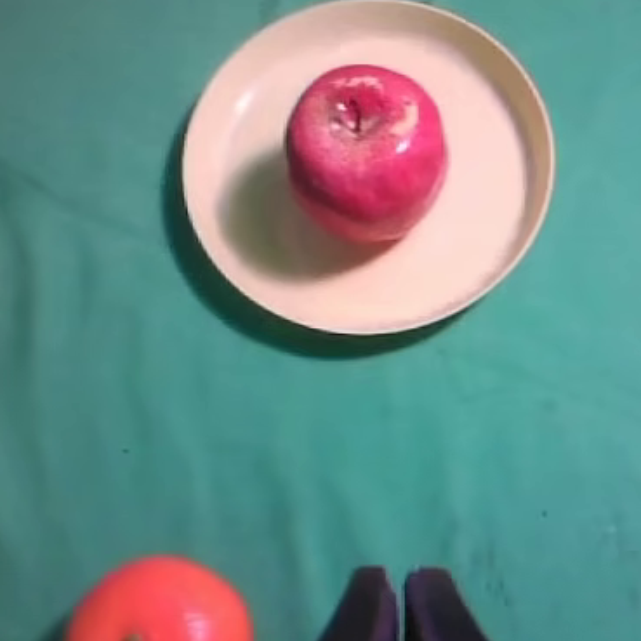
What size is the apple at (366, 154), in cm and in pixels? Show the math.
Real size ≈ 7.6 cm
Edge pixels: (366, 65), (366, 242)
Apparent size = 242 - 65 = 177 px
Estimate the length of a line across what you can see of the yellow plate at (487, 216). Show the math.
Real size ≈ 18.7 cm
Edge pixels: (181, 166), (555, 166)
Apparent size = 555 - 181 = 374 px
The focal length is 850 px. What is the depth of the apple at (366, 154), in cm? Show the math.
Depth = focal length × real size / apparent size = 850 × 7.6 / 177 = 36.5 cm
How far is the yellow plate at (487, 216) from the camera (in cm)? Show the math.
Depth = focal length × real size / apparent size = 850 × 18.7 / 374 = 42.5 cm
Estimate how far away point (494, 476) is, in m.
0.41
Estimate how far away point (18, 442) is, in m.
0.41
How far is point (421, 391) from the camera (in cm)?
41.5
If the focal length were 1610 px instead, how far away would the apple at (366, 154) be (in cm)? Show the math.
Depth = focal length × real size / apparent size = 1610 × 7.6 / 177 = 69.1 cm
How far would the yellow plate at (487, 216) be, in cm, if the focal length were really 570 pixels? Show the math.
Depth = focal length × real size / apparent size = 570 × 18.7 / 374 = 28.5 cm
